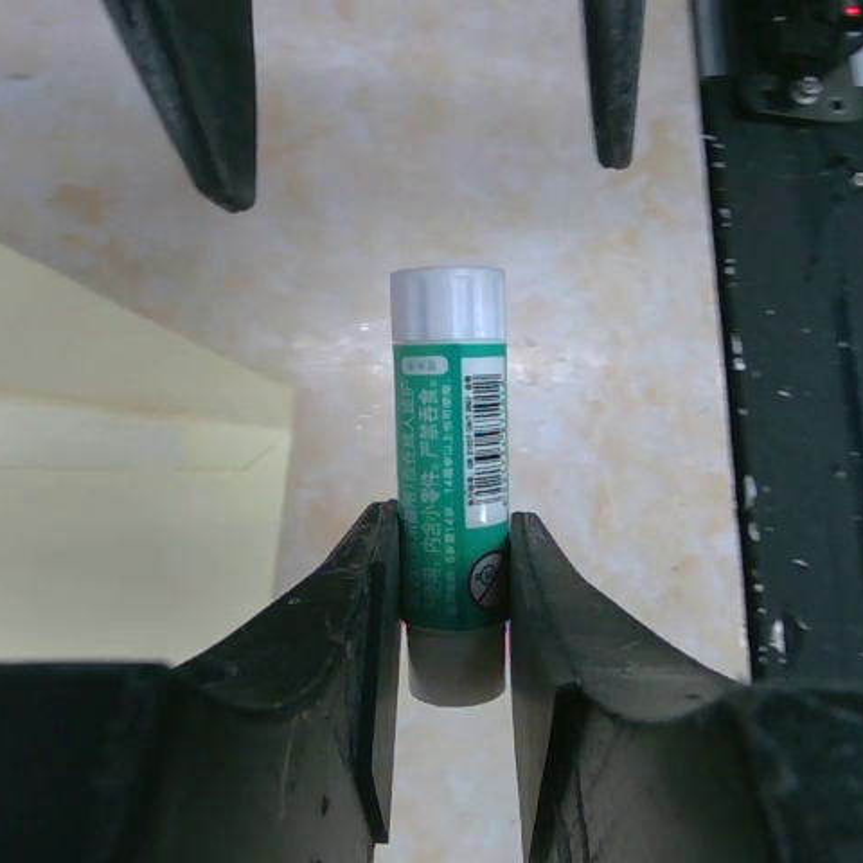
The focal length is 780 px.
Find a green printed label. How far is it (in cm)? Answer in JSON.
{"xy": [448, 376], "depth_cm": 12.4}
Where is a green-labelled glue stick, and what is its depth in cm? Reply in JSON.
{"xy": [448, 297], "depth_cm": 12.4}
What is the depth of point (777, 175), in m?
0.382
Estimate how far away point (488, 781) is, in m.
0.292
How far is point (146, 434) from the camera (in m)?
0.286
